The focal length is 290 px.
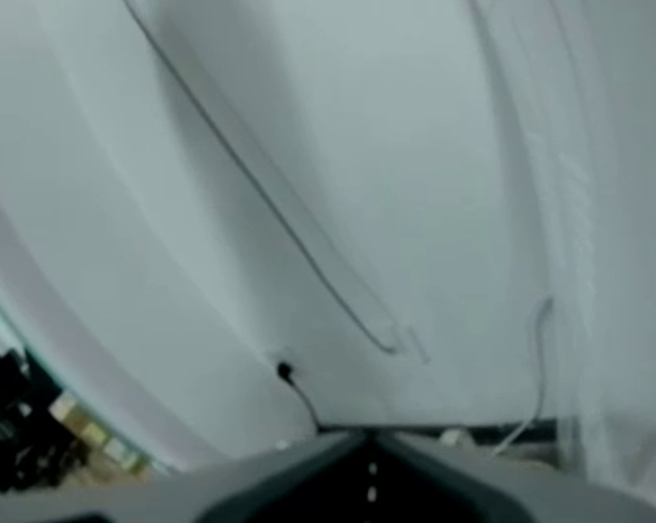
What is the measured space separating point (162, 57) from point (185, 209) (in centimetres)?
23.7

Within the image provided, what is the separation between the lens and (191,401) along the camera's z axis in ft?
1.685

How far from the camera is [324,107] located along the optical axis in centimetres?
32.4

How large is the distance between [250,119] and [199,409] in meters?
0.517

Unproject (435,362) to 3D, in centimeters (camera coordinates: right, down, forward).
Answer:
(18.4, 17.5, 46.5)

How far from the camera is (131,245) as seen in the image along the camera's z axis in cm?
50.4

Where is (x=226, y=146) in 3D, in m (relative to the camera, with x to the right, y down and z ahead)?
(-0.141, -0.159, 0.395)

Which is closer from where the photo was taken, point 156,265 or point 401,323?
point 401,323

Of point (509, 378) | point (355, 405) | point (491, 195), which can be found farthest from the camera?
point (355, 405)

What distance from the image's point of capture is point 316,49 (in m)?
0.292

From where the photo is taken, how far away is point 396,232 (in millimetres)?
370

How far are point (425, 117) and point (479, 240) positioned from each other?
6.23 inches

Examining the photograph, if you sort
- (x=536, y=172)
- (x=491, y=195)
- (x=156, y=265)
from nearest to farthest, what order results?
1. (x=536, y=172)
2. (x=491, y=195)
3. (x=156, y=265)

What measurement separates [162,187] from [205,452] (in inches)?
19.71

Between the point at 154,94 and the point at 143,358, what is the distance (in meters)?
0.429

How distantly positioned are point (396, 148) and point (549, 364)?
1.329ft

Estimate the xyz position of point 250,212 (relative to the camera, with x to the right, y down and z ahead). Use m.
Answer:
(-0.118, -0.074, 0.444)

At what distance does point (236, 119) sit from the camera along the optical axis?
0.370 metres

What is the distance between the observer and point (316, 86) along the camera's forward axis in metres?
0.314

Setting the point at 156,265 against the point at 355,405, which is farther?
the point at 355,405

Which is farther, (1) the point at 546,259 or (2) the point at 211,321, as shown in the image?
(2) the point at 211,321

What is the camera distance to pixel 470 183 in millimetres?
303

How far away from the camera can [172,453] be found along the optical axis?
17.91 inches
